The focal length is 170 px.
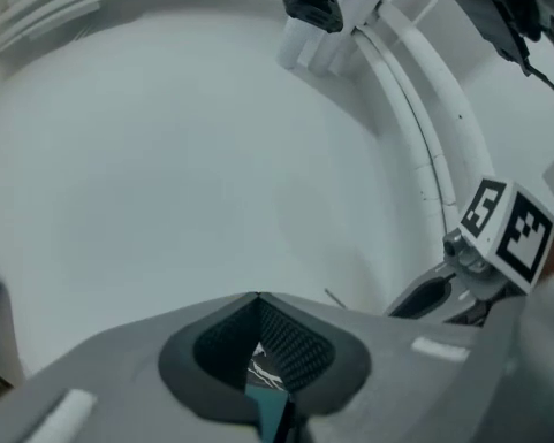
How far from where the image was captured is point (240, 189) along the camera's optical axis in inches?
23.97

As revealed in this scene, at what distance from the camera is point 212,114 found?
605 millimetres

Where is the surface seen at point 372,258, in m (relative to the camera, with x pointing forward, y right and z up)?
(0.750, 0.433, -0.170)

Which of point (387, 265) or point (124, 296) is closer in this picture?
point (124, 296)

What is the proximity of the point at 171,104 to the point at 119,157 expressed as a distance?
0.312 meters

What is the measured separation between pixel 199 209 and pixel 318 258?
0.475 metres

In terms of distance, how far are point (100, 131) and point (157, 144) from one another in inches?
11.85

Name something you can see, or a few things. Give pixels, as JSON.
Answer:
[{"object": "box", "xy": [271, 417]}]

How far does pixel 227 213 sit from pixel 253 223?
0.330ft

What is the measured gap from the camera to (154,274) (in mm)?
495

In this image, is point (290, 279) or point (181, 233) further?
point (290, 279)

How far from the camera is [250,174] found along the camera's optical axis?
2.053 feet

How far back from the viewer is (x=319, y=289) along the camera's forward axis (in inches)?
25.89

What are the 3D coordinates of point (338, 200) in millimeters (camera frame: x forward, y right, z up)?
(726, 261, 86)

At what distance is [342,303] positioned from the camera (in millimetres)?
679

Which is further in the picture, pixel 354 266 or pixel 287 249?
pixel 354 266

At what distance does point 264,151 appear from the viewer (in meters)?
0.652

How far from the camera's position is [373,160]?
32.66 inches
